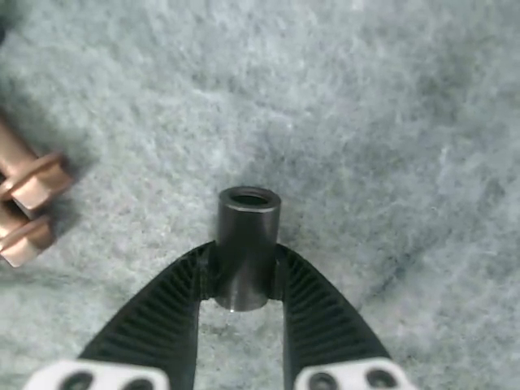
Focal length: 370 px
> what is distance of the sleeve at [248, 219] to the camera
I'd estimate 10 centimetres.
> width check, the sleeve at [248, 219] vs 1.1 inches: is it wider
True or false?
false
